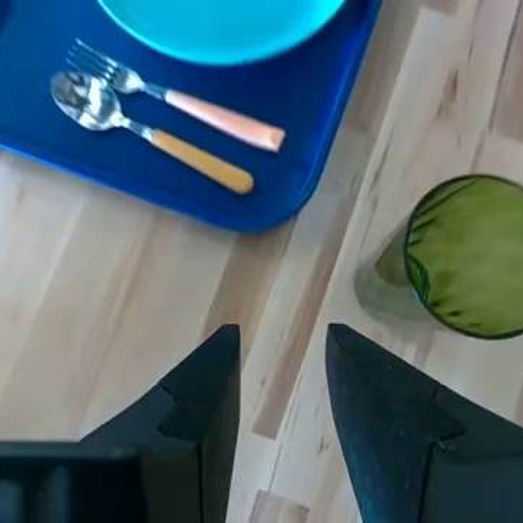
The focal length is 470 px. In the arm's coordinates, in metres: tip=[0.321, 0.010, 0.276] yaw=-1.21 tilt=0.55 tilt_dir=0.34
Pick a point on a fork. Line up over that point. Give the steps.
Fork: pixel (89, 60)
Where the gripper would land: (255, 358)
Error right in the picture ≈ -0.151 m
Error up in the picture ≈ 0.268 m
Picture right, in the arm's axes = (cos(yaw), sin(yaw)) = (cos(-1.21), sin(-1.21)) = (0.353, -0.936)
Picture up, in the arm's axes = (-sin(yaw), cos(yaw)) = (0.936, 0.353)
Move = error right × picture right + error up × picture up = -0.151 × (0.353, -0.936) + 0.268 × (0.936, 0.353) = (0.198, 0.236) m
Target = tip + move = (0.321, 0.010) + (0.198, 0.236) = (0.519, 0.246) m
Distance to move = √(0.198² + 0.236²) = 0.308 m
Already lined up (within 0.02 m)? 0.308 ≥ 0.02, so no
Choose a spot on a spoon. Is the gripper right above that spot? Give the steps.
Spoon: pixel (83, 93)
Where the gripper would land: (255, 358)
Error right in the picture ≈ -0.149 m
Error up in the picture ≈ 0.224 m
Picture right, in the arm's axes = (cos(yaw), sin(yaw)) = (cos(-1.21), sin(-1.21)) = (0.353, -0.936)
Picture up, in the arm's axes = (-sin(yaw), cos(yaw)) = (0.936, 0.353)
Move = error right × picture right + error up × picture up = -0.149 × (0.353, -0.936) + 0.224 × (0.936, 0.353) = (0.157, 0.219) m
Target = tip + move = (0.321, 0.010) + (0.157, 0.219) = (0.478, 0.229) m
Distance to move = √(0.157² + 0.219²) = 0.269 m
Lined up (within 0.02 m)? 0.269 ≥ 0.02, so no
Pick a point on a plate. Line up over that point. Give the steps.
Plate: pixel (205, 31)
Where the gripper would land: (255, 358)
Error right in the picture ≈ -0.044 m
Error up in the picture ≈ 0.284 m
Picture right, in the arm's axes = (cos(yaw), sin(yaw)) = (cos(-1.21), sin(-1.21)) = (0.353, -0.936)
Picture up, in the arm's axes = (-sin(yaw), cos(yaw)) = (0.936, 0.353)
Move = error right × picture right + error up × picture up = -0.044 × (0.353, -0.936) + 0.284 × (0.936, 0.353) = (0.250, 0.141) m
Target = tip + move = (0.321, 0.010) + (0.250, 0.141) = (0.571, 0.151) m
Distance to move = √(0.250² + 0.141²) = 0.287 m
Already lined up (within 0.02 m)? 0.287 ≥ 0.02, so no
